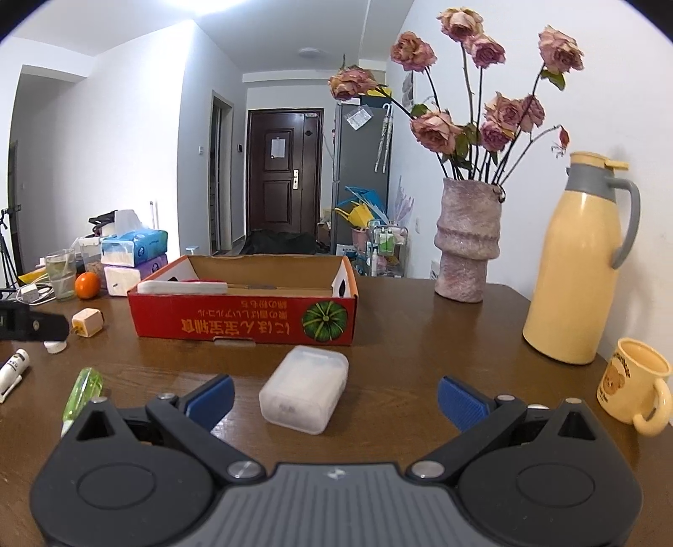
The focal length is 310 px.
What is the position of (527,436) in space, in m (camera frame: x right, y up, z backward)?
(0.056, -0.039, -0.075)

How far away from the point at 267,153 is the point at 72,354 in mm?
4744

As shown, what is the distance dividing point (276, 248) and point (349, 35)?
274.0 centimetres

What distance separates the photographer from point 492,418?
7.5cm

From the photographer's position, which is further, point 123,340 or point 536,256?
point 536,256

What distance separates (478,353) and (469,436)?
386 mm

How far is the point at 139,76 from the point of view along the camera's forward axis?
6.478 ft

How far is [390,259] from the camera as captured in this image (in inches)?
83.99

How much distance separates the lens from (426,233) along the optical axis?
172.9 centimetres

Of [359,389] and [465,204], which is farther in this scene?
[465,204]

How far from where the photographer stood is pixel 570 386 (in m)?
0.325

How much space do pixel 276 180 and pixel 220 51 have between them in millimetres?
2233

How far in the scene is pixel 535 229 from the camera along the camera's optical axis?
0.703m

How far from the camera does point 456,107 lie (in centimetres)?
116.7

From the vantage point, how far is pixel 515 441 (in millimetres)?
76

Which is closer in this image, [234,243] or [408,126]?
[408,126]

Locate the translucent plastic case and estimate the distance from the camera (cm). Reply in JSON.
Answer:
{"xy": [305, 387], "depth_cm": 27.5}

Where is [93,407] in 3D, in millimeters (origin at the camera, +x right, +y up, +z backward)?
(-71, -30, -66)
